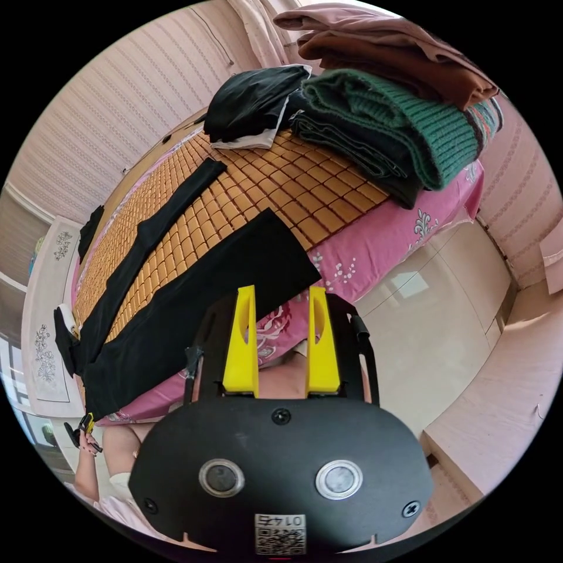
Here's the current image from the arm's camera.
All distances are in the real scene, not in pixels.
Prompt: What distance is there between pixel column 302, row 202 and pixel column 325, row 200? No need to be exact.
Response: Approximately 33 millimeters.

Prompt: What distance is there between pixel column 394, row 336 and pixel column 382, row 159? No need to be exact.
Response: Approximately 693 millimeters.

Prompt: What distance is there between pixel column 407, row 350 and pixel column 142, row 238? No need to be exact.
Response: Approximately 1029 millimeters.

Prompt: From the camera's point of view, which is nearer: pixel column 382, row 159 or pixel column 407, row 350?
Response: Pixel column 382, row 159.

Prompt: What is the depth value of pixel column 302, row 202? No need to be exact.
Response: Approximately 221 millimeters.

